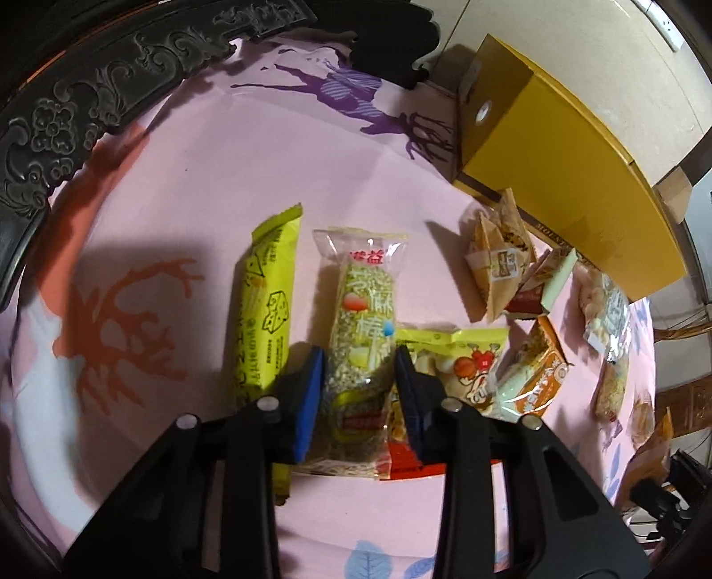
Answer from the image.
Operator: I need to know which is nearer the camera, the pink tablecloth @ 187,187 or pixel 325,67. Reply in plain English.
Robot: The pink tablecloth @ 187,187 is closer.
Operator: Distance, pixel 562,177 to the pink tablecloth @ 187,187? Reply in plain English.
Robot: I'd say 267mm.
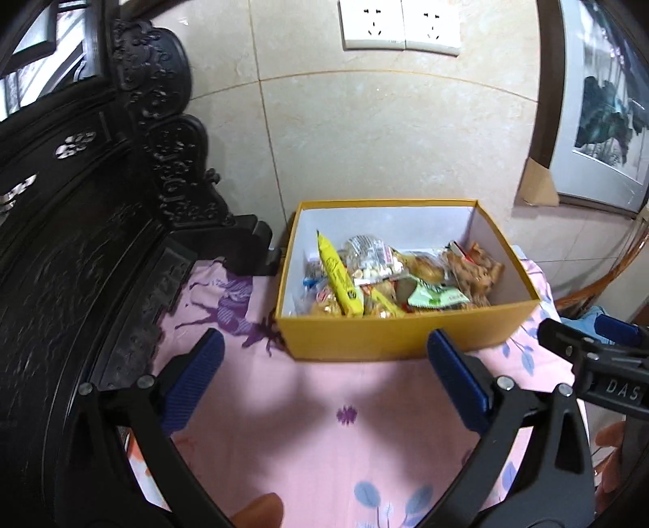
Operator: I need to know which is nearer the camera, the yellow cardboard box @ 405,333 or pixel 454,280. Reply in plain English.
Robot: The yellow cardboard box @ 405,333 is closer.
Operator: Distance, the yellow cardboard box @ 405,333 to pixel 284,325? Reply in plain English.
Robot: I'd say 130mm.
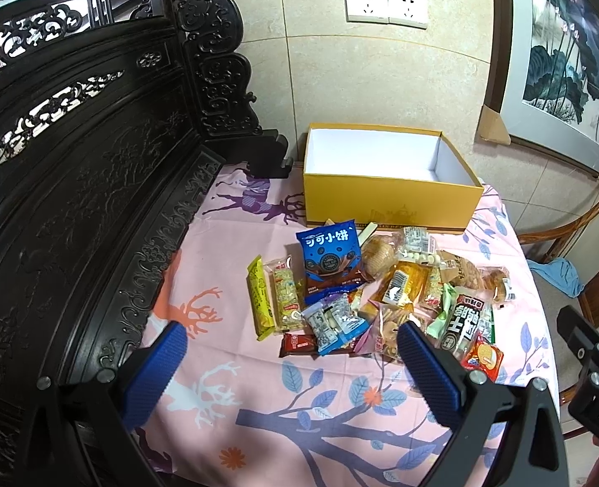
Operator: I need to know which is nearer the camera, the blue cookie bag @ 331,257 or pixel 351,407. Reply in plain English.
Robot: Pixel 351,407 is closer.
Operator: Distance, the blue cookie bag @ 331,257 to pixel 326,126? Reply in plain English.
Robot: I'd say 338mm.
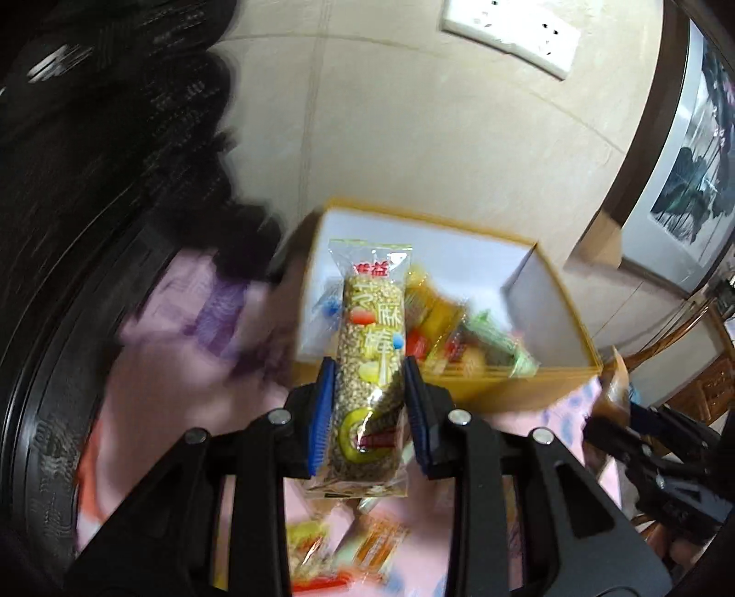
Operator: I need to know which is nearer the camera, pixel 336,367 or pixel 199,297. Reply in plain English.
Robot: Pixel 336,367 is closer.
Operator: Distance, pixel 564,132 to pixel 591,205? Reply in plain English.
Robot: I'd say 148mm.
